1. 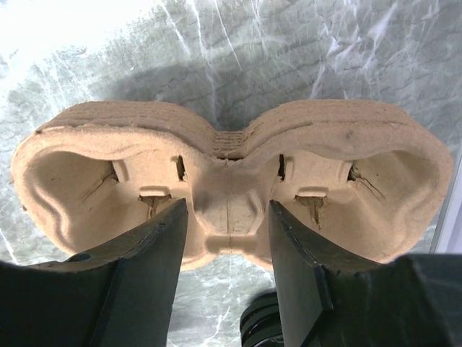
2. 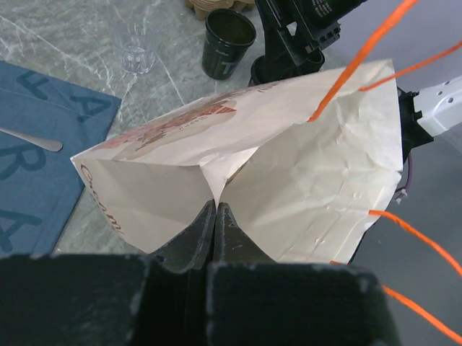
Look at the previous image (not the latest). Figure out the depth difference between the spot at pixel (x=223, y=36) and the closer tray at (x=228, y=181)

3.4 cm

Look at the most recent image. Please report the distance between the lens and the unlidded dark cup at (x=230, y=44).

45.6 cm

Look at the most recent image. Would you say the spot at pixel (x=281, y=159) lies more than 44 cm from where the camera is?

no

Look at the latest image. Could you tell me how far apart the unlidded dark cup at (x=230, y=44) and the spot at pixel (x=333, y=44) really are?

40.5 cm

